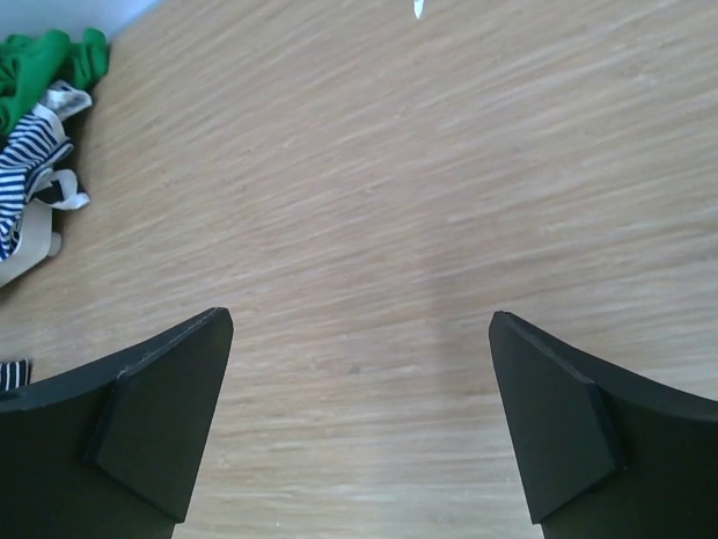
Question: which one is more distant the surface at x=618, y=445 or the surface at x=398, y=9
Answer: Between the surface at x=618, y=445 and the surface at x=398, y=9, the one lying at greater depth is the surface at x=398, y=9.

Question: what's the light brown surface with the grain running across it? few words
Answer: a wood-look floor or tabletop

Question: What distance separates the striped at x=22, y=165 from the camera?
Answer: The striped at x=22, y=165 has a depth from the camera of 0.486 m.

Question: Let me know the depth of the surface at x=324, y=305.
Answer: The distance between the lens and the surface at x=324, y=305 is 0.329 m.

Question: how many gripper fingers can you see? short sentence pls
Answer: Two gripper fingers are visible.

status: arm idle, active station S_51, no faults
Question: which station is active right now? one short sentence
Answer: The active station is S_51.

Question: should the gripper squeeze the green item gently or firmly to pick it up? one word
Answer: Gently

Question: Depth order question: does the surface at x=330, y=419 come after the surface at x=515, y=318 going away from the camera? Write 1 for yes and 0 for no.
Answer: 1

